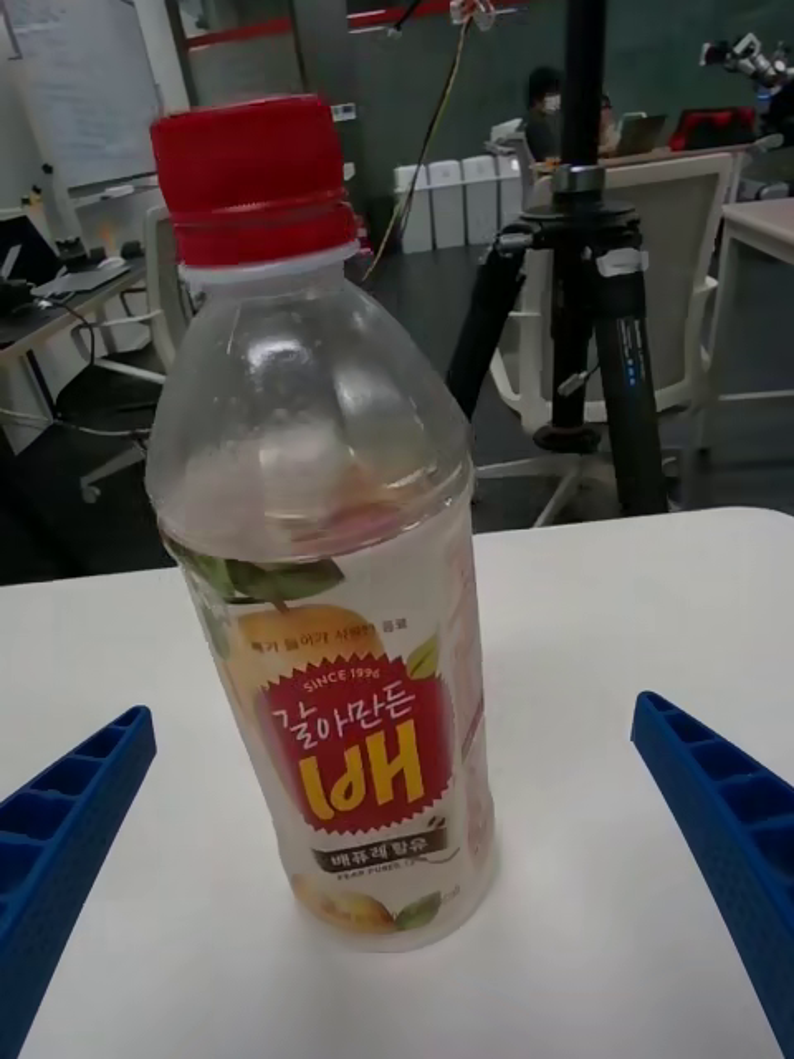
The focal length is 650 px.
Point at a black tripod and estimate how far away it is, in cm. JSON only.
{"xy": [599, 262], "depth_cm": 50.9}
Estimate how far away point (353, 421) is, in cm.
11.2
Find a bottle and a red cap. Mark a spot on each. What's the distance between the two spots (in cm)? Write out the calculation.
Bottle: pixel (315, 498), depth ≈ 11.1 cm
Red cap: pixel (273, 177), depth ≈ 9.9 cm
Gap across the image ≈ 4.9 cm
Depth gap = 11.1 − 9.9 = 1.2 cm
Straight-line distance = √(gap across the image² + depth gap²) = √(4.9² + 1.2²) = 5.0 cm
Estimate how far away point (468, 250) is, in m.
5.759
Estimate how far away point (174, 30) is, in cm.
540.8
